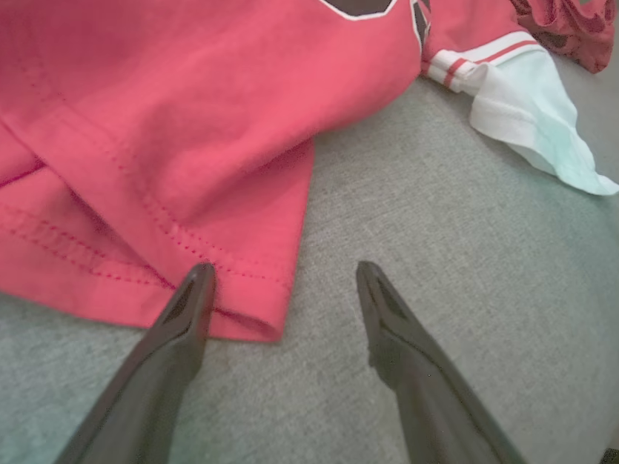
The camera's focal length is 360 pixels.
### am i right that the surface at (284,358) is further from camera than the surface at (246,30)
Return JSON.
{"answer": false}

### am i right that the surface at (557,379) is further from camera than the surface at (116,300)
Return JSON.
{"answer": true}

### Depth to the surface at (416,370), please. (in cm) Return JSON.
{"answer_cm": 7.3}

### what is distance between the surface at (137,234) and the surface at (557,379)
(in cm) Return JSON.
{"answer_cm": 16.3}

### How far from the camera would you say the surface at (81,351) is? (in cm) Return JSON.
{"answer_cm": 7.7}

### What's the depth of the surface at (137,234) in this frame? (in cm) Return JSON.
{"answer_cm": 9.0}

